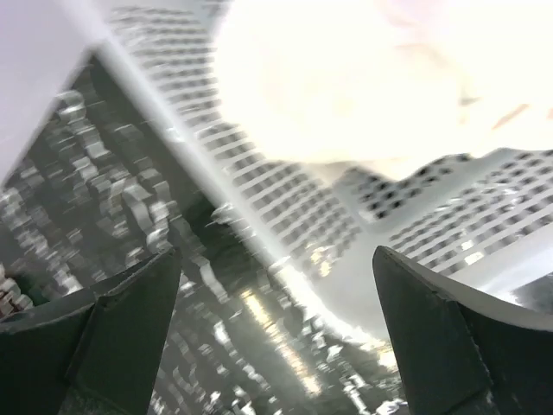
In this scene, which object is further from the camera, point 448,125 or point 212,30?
point 212,30

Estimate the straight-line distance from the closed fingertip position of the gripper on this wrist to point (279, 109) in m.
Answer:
0.10

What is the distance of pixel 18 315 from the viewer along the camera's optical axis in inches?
3.10

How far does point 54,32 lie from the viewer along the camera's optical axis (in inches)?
12.45

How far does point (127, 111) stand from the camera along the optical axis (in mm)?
370

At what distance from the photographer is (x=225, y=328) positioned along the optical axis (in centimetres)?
39.5

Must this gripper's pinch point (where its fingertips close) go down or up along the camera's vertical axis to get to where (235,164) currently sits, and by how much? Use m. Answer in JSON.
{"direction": "up", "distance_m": 0.051}

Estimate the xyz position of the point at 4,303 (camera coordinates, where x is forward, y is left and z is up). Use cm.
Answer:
(56.9, 46.8, -15.6)

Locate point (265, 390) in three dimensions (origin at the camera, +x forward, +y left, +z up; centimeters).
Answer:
(39.6, 1.7, -21.1)

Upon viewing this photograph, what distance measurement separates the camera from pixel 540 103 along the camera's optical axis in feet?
0.63

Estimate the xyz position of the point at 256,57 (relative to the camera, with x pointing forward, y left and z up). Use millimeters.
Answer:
(204, 14, 93)

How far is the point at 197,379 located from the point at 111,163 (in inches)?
11.47

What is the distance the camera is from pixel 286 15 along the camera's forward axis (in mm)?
193

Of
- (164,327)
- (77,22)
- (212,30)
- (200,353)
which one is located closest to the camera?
(164,327)

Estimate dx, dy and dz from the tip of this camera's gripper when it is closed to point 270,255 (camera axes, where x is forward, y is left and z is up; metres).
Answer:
(0.071, 0.004, -0.009)

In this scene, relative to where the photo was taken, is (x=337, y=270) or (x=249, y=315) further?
(x=249, y=315)

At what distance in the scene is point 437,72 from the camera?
18.8 cm

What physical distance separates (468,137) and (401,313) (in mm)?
153

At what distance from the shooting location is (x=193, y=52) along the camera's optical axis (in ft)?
0.85

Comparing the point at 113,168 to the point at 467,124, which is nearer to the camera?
the point at 467,124

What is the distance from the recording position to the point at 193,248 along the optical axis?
38.3 cm

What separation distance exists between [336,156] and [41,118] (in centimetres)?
38.4

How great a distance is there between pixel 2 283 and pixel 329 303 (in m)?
0.60

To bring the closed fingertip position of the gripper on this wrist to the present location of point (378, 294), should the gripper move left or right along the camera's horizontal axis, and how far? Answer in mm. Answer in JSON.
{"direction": "right", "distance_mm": 45}

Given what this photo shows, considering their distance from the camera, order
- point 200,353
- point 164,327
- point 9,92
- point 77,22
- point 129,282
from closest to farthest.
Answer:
point 129,282, point 164,327, point 77,22, point 9,92, point 200,353

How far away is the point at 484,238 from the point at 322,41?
15.0 centimetres

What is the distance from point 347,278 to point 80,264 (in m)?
0.40
